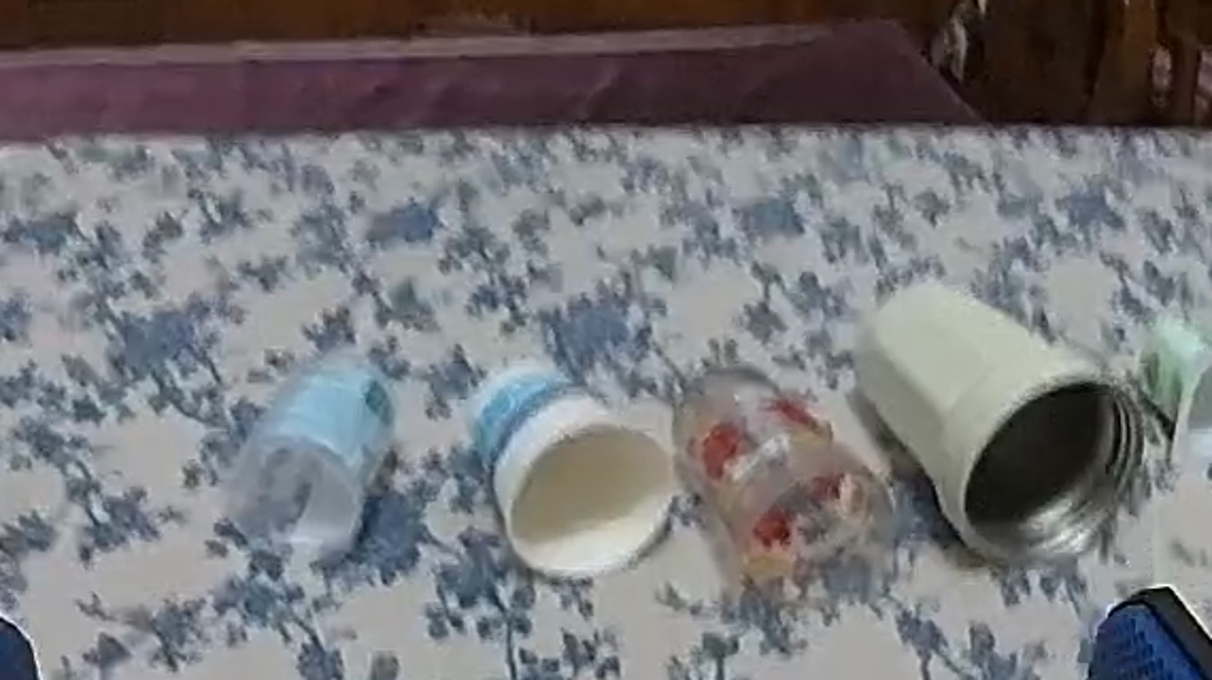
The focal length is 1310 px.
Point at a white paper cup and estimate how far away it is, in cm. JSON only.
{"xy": [587, 491], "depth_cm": 52.3}
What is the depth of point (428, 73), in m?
1.438
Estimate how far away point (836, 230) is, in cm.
83.1
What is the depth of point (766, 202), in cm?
86.8
